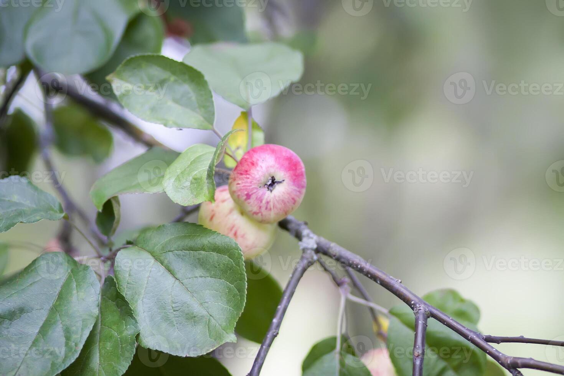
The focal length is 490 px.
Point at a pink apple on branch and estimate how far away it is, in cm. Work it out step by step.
Position in the image: (268, 182)
Edges: (249, 215), (289, 149)
Size in the image = sqrt((289 - 249)^2 + (215 - 149)^2) = 77 px
Physical size ≈ 4.0 cm
Distance from the camera = focal length * physical size / size in the image = 490 * 4.0 / 77 = 25.5 cm
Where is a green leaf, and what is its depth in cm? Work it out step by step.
Position in the image: (183, 287)
Edges: (155, 229), (212, 348)
Size in the image = sqrt((212 - 155)^2 + (348 - 229)^2) = 132 px
Physical size ≈ 6.2 cm
Distance from the camera = focal length * physical size / size in the image = 490 * 6.2 / 132 = 23.0 cm
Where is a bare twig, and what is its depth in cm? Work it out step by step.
Position in the image: (368, 299)
Edges: (347, 267), (385, 340)
Size in the image = sqrt((385 - 347)^2 + (340 - 267)^2) = 82 px
Physical size ≈ 4.9 cm
Distance from the camera = focal length * physical size / size in the image = 490 * 4.9 / 82 = 29.3 cm
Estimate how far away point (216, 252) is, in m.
0.237
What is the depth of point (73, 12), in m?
0.313
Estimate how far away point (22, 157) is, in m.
0.434
